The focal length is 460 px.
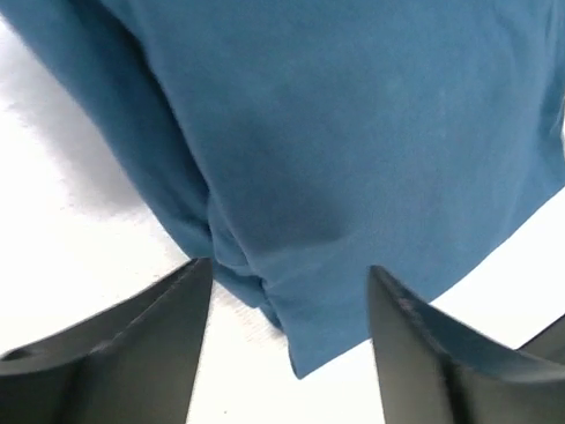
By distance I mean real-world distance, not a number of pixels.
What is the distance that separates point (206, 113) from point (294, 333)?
12.1 centimetres

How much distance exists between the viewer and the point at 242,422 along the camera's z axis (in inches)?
10.18

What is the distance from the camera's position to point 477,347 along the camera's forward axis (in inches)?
3.07

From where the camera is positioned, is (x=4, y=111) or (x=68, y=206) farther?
(x=68, y=206)

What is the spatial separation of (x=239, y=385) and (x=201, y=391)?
2.1cm

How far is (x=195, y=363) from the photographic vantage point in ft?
0.43

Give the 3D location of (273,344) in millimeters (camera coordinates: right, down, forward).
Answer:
(-5, 71, 242)

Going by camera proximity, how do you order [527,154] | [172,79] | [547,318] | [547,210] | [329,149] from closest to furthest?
[172,79] → [329,149] → [527,154] → [547,210] → [547,318]

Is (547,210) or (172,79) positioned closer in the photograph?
(172,79)

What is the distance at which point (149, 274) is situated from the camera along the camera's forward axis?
194mm

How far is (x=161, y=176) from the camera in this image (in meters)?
0.16

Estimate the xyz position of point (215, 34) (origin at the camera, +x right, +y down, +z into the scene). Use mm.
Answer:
(-18, -48, 124)

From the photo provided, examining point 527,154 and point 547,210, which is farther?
point 547,210

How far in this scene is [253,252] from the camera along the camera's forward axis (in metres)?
0.17

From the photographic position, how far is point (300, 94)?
141 millimetres

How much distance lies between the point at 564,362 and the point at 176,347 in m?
0.41

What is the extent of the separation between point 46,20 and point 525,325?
1.187 feet

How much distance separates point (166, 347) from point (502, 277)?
26.4 centimetres

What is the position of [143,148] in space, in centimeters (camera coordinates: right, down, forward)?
(-4.4, -2.0, 14.9)

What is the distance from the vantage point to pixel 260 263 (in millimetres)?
170

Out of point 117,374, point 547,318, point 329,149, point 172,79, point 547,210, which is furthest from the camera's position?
point 547,318

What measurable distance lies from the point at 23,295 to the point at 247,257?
8.7 centimetres

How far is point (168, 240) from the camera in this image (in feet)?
0.62
